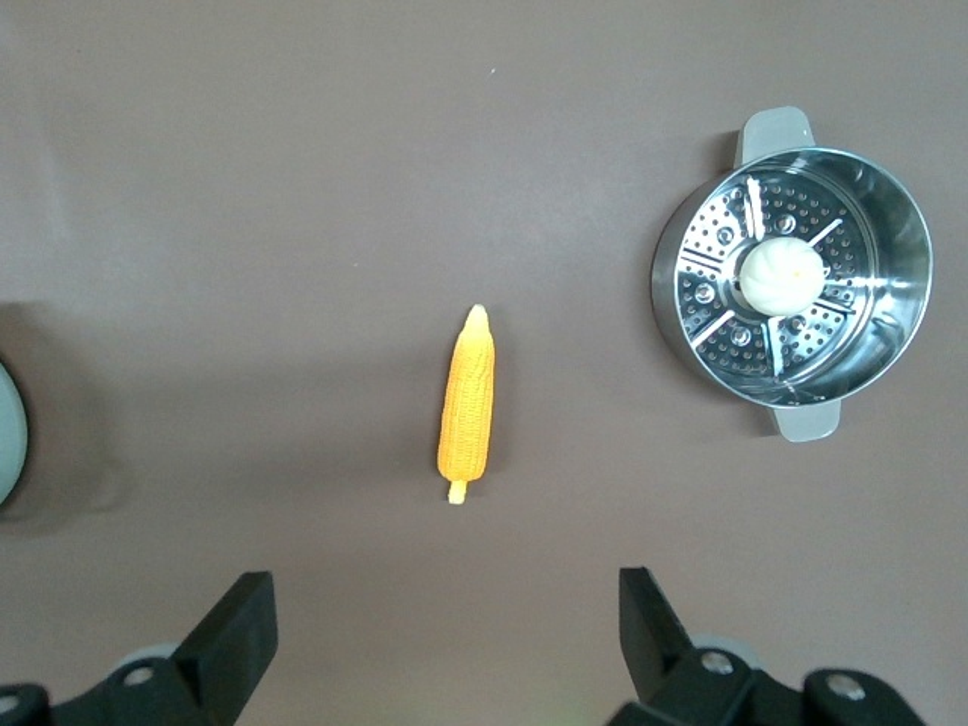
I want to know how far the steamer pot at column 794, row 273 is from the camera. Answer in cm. 55.9 cm.
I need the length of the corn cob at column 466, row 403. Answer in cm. 21.1 cm.
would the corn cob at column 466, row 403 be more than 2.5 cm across Yep.
